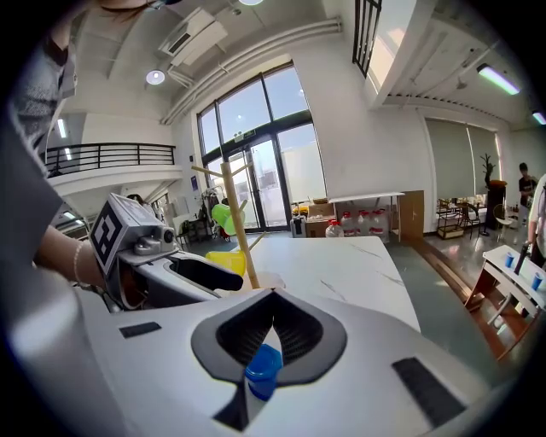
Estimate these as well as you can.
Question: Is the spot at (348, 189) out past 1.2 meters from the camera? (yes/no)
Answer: Yes.

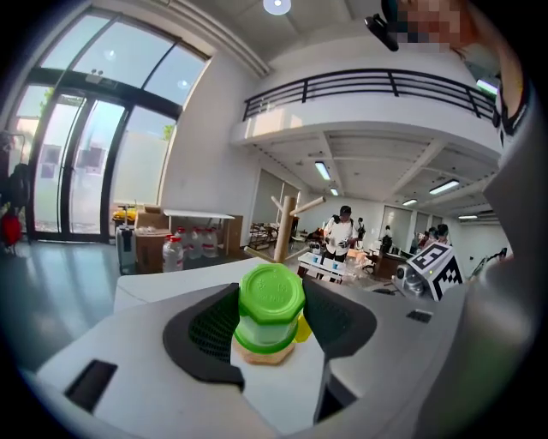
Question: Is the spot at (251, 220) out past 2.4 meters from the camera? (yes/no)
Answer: Yes.

